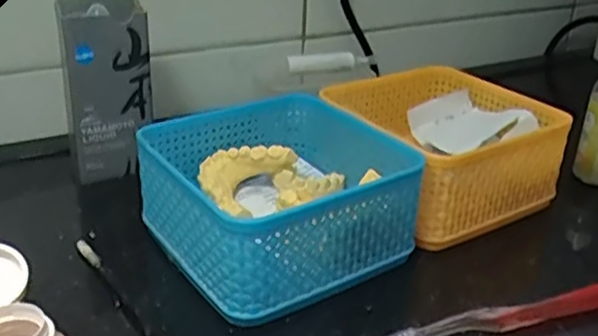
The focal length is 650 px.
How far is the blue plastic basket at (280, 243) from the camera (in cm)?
38.8
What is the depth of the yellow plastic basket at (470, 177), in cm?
45.6
